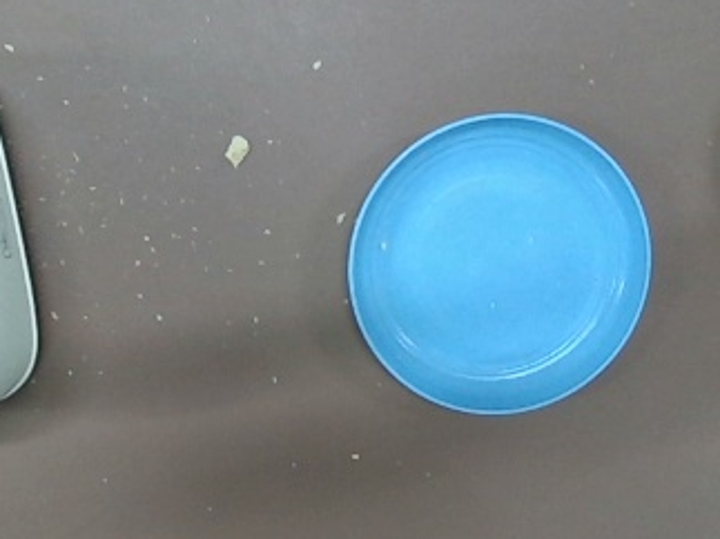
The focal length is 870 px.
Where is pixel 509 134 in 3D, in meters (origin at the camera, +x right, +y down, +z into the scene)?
(0.096, -0.087, 0.561)

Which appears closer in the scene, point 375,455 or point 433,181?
point 433,181

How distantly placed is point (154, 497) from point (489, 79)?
1.202ft

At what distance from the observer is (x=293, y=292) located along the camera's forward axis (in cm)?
58.2

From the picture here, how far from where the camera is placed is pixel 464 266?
581mm

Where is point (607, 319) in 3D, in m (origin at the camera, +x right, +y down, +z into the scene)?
(0.166, 0.034, 0.587)

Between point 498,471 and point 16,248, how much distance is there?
360 millimetres

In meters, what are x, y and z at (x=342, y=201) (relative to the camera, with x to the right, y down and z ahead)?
(-0.012, -0.045, 0.574)

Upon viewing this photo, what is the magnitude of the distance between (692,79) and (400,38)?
0.637 ft

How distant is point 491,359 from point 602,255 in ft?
0.335

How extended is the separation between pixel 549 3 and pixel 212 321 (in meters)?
0.303

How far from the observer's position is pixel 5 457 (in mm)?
589

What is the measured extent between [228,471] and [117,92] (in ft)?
0.878

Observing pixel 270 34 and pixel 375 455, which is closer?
pixel 270 34

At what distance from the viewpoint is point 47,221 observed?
22.21 inches

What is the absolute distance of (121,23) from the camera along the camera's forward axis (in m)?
0.546

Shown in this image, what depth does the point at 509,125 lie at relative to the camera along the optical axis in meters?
0.558

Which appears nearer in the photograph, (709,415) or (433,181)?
(433,181)

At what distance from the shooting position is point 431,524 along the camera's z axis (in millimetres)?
616

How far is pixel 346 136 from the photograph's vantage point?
0.567 m

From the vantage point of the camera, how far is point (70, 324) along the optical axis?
1.890 ft
